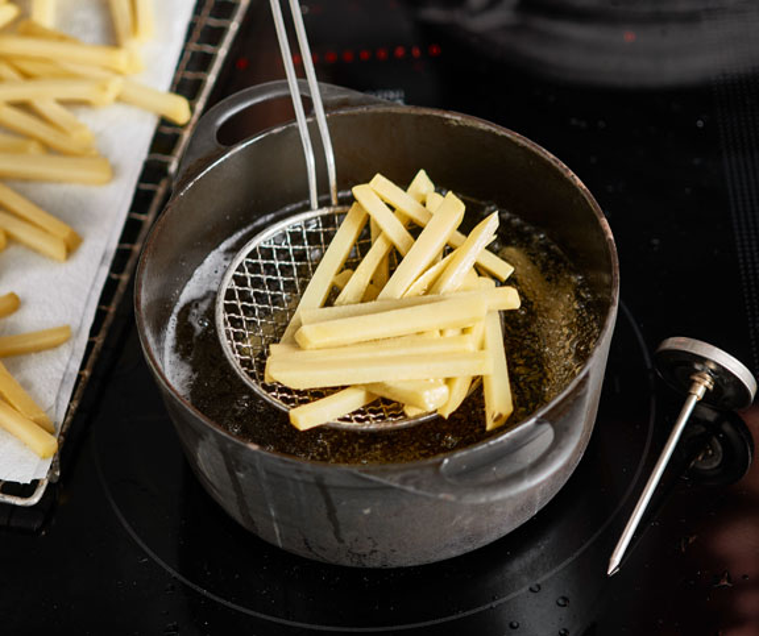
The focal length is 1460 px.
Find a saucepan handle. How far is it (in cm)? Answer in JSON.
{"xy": [504, 460], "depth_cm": 60.7}
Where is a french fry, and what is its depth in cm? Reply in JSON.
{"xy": [380, 370], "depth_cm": 65.5}
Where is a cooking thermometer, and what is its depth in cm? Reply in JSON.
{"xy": [699, 385], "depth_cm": 72.1}
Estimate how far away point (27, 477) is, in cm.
72.8
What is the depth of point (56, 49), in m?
0.875
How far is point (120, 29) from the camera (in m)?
0.926
